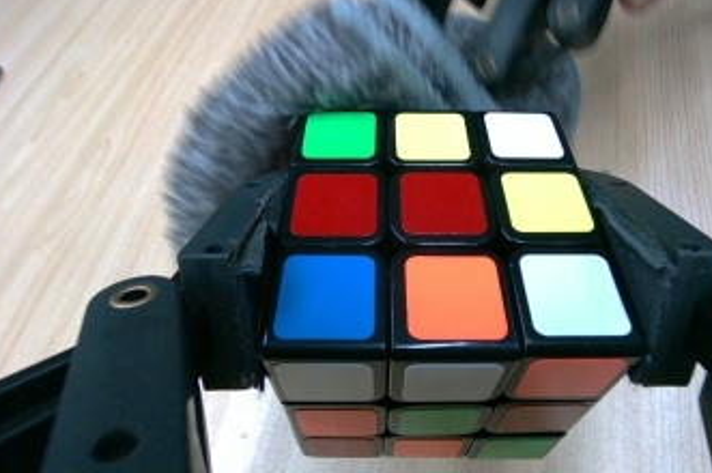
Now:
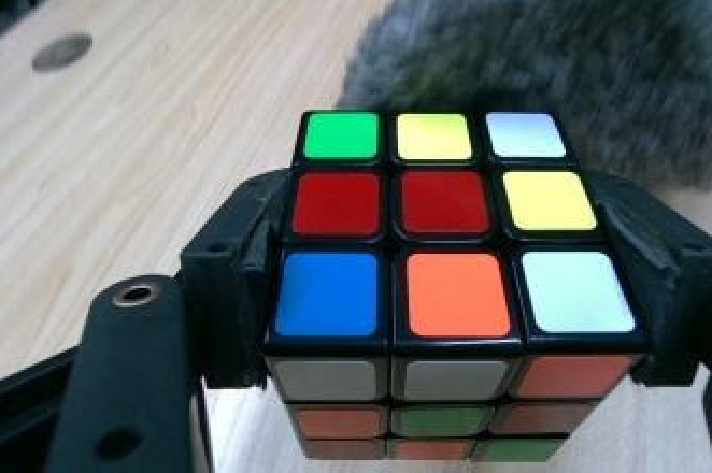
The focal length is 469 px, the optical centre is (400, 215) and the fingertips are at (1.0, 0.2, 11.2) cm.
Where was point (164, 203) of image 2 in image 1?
[80, 247]
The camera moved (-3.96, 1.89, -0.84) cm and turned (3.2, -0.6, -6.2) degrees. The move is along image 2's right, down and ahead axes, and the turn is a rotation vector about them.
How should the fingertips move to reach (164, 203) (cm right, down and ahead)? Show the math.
Match in image 1: (80, 247)
Lens distortion: small
Corrected for the turn = (80, 247) rotated by (-3.2, 0.6, 6.2) degrees = (83, 239)
Disparity in x = 83 - 164 = -81 px
Pixels from centre = 83 - 400 = -317 px
Depth = (focal length * move right - pixels from centre * move ahead) / disparity = (469 * (-3.96) - (-317) * (-0.84)) / (-81) = (-1857.24 - 266.28) / (-81) = -2123.52 / (-81) = 26.2 cm
Right of the camera = (x - centre x) * depth / focal length = (164 - 400) * 26.2 / 469 = -13.2 cm
Down from the camera = (y - centre y) * depth / focal length = (203 - 215) * 26.2 / 469 = -0.7 cm
Offset = (right, down, depth) - fingertips = (-13.2, -0.7, 26.2) - (1.0, 0.2, 11.2) = (-14.2, -0.9, 15.0) cm
Is that point where the fingertips would close? no
